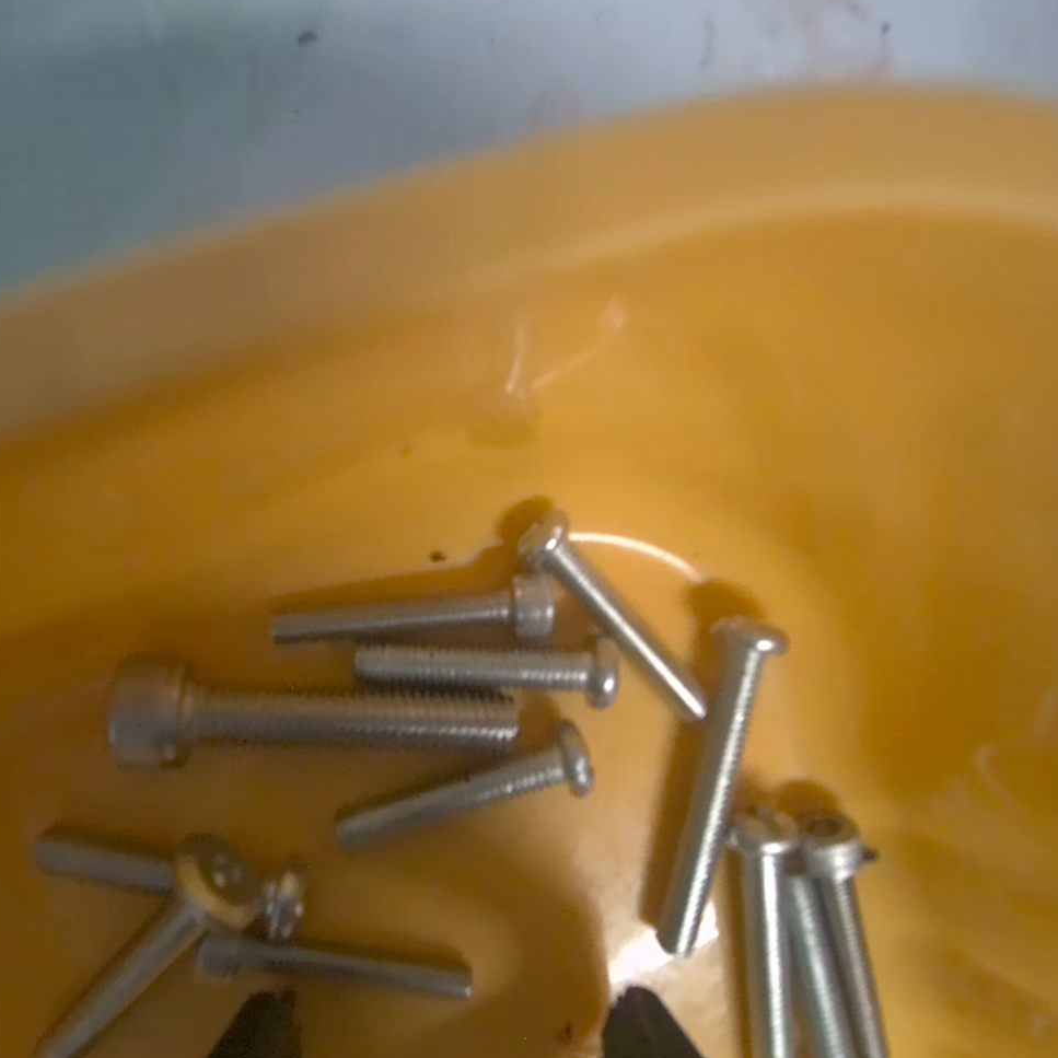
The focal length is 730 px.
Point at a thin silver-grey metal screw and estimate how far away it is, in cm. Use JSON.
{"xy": [747, 639], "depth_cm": 9.3}
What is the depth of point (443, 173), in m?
0.091
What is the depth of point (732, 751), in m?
0.094
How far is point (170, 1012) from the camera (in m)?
0.094
